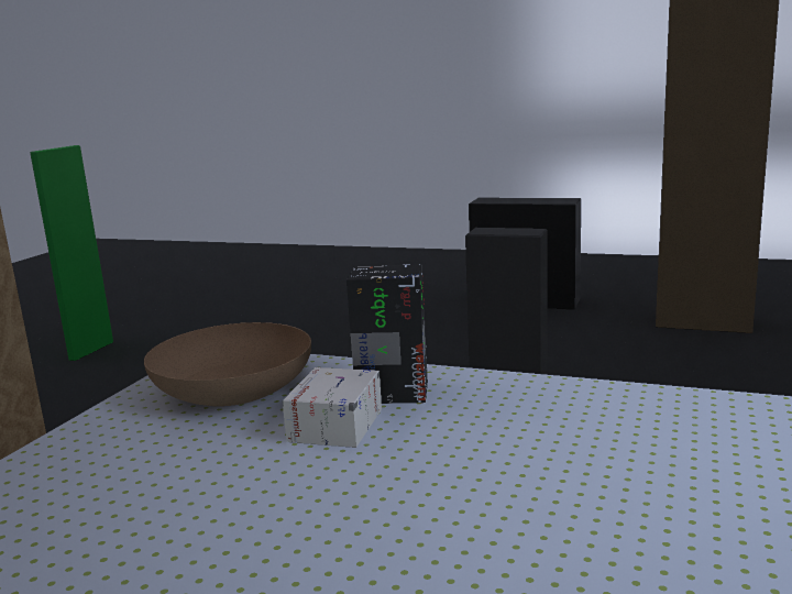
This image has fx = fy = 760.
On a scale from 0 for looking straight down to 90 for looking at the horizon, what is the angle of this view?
74°.
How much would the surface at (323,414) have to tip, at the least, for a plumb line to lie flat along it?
0°.
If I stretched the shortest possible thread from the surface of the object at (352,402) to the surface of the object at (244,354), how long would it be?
2.4 cm.
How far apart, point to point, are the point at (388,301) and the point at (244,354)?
20.9 cm.
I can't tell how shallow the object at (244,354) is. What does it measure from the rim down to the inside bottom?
3.4 cm.
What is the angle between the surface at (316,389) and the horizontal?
0°.
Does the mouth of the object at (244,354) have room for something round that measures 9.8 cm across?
Yes.
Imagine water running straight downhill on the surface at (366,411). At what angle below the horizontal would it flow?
90°.
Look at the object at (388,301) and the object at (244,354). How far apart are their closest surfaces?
4.6 cm.
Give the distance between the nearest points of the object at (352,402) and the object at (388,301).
0.8 cm.
